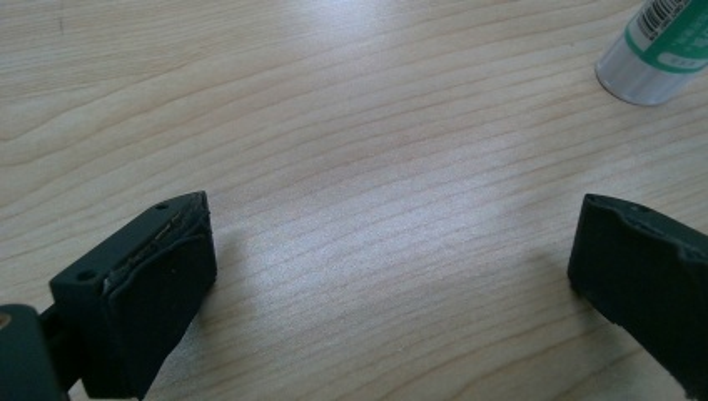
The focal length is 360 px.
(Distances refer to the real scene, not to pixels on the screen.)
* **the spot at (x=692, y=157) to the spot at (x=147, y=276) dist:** 15.0 cm
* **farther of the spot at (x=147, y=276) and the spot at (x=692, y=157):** the spot at (x=692, y=157)
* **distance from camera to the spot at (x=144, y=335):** 6.2 cm
